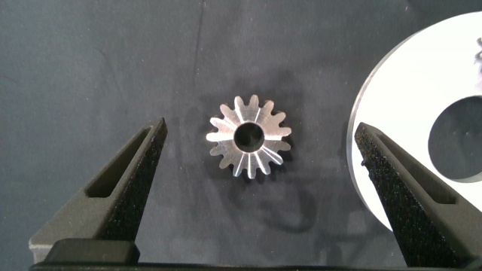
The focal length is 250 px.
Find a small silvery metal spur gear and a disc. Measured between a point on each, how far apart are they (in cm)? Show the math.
Small silvery metal spur gear: pixel (250, 134), depth ≈ 13.0 cm
Disc: pixel (427, 75), depth ≈ 13.2 cm
Gap across the image ≈ 10.2 cm
Depth gap = 13.2 − 13.0 = 0.2 cm
Total distance = √(gap across the image² + depth gap²) = √(10.2² + 0.2²) = 10.2 cm
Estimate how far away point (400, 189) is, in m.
0.09
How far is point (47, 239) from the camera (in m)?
0.06
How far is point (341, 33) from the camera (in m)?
0.14
